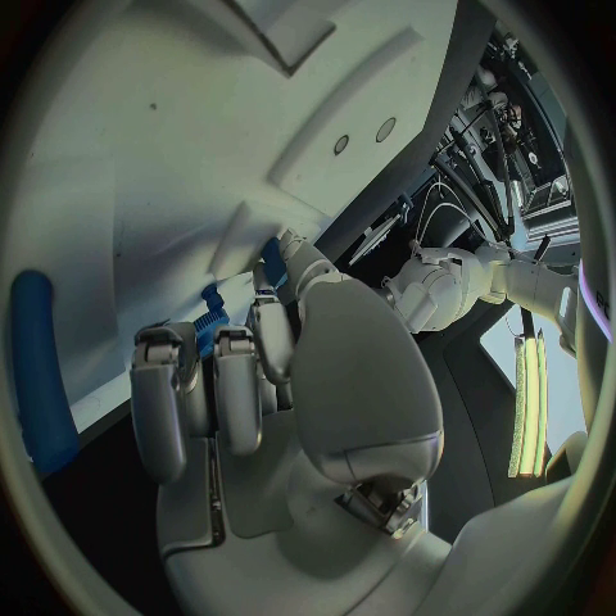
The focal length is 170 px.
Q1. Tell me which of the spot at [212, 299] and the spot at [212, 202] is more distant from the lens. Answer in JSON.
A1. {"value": "spot at [212, 299]"}

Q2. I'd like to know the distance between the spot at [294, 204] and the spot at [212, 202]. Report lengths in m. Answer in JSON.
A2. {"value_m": 0.070}

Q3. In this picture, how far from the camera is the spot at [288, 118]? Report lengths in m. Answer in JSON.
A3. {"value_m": 0.062}

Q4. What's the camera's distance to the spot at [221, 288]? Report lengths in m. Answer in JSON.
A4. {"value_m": 0.145}

